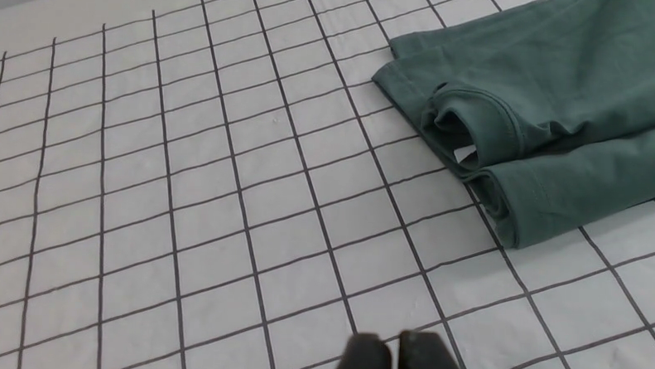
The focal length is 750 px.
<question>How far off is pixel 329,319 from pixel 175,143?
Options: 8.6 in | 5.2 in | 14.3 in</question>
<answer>8.6 in</answer>
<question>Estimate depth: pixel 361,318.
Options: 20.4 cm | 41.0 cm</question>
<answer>41.0 cm</answer>
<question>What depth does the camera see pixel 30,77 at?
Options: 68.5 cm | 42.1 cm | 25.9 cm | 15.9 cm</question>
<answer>68.5 cm</answer>
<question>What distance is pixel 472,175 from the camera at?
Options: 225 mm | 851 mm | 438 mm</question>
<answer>438 mm</answer>
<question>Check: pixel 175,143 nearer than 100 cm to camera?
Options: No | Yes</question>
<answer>Yes</answer>
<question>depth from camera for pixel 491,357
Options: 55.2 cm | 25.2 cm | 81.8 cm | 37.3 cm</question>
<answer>37.3 cm</answer>
